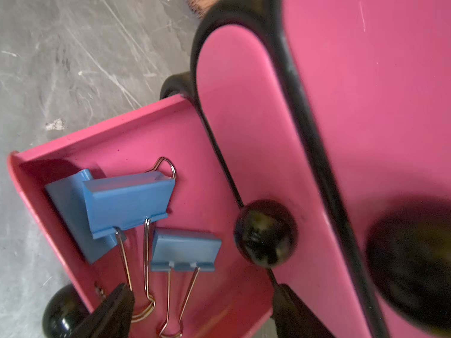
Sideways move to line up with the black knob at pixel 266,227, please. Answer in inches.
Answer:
Right by 1.2 in.
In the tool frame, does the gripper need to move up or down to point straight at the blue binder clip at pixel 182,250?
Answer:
Down.
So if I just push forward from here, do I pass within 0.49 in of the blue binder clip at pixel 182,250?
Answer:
No.
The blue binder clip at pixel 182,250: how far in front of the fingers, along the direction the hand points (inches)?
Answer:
About 2.0 in.
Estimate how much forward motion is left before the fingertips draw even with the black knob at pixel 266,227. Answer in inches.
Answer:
About 0.4 in.
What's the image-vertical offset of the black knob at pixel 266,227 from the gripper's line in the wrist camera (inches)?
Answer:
Up by 1.1 in.
